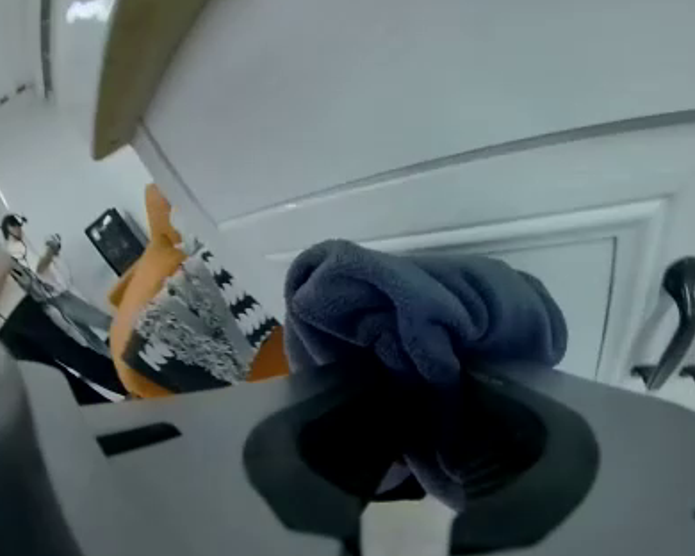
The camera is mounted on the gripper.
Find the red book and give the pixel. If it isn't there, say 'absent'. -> absent
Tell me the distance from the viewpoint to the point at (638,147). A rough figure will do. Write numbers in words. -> Four centimetres.
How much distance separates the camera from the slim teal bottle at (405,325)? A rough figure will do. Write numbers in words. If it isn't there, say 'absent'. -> absent
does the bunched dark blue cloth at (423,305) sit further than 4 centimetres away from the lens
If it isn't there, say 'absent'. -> Yes.
